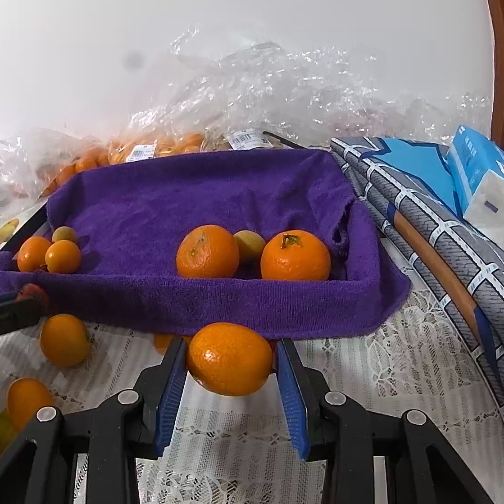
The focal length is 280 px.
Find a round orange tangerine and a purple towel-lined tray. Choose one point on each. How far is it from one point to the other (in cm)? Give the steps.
Round orange tangerine: pixel (229, 358), depth ~ 10.4 cm
Purple towel-lined tray: pixel (227, 301), depth ~ 14.3 cm
Gap in the image plane ~ 1.8 cm
Depth gap = 14.3 - 10.4 = 3.9 cm
Total distance = sqrt(gap in the image plane**2 + depth gap**2) = sqrt(1.8**2 + 3.9**2) = 4.3 cm
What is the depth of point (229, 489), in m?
0.10
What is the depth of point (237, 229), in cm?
23.0
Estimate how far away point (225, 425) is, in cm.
12.2
